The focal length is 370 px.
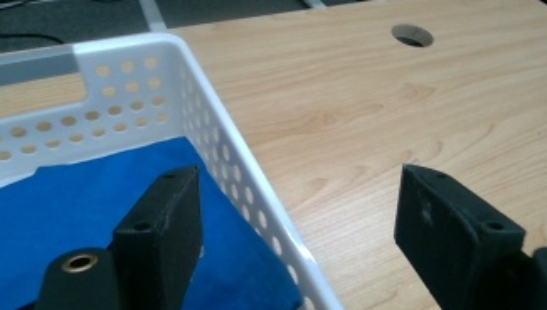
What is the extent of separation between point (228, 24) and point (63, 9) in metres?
1.487

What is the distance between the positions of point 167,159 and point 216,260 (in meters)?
0.076

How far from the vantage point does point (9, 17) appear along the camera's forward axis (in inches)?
57.46

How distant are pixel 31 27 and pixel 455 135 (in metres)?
1.640

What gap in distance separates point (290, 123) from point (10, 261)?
0.714 feet

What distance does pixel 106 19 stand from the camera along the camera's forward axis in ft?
5.004

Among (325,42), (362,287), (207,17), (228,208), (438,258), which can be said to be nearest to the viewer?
(438,258)

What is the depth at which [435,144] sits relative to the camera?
0.319m

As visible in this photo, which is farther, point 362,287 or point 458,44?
point 458,44

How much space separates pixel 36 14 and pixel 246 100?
1.596m

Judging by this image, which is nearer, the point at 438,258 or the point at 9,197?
the point at 438,258

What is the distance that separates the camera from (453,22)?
1.536 ft

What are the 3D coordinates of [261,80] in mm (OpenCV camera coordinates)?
(-12, -71, 353)

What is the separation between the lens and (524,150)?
1.067ft

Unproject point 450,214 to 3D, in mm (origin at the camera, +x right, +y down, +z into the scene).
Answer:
(37, 13, 77)

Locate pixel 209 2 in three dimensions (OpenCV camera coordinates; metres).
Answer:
(-0.296, -0.700, 1.705)

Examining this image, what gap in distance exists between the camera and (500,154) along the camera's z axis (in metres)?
0.319

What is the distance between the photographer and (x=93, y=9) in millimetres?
1567

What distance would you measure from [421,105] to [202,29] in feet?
0.783

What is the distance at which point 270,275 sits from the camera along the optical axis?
0.155 meters

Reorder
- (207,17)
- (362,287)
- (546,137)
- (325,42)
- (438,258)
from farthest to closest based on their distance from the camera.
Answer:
(207,17) → (325,42) → (546,137) → (362,287) → (438,258)

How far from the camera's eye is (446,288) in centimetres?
7.8

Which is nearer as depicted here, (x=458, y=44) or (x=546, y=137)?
(x=546, y=137)
